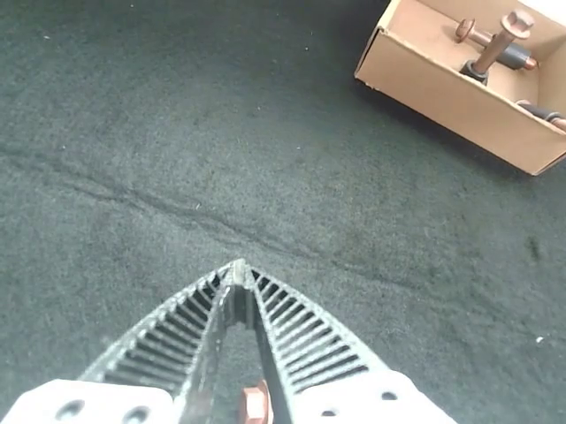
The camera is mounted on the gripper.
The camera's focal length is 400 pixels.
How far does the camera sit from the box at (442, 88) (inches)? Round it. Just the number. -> 15
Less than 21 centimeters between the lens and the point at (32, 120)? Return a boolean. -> false
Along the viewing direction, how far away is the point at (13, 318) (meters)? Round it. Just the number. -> 0.22
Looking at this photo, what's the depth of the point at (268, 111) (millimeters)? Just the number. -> 359
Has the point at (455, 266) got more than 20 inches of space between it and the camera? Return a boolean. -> false
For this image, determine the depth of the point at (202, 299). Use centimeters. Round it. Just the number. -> 11
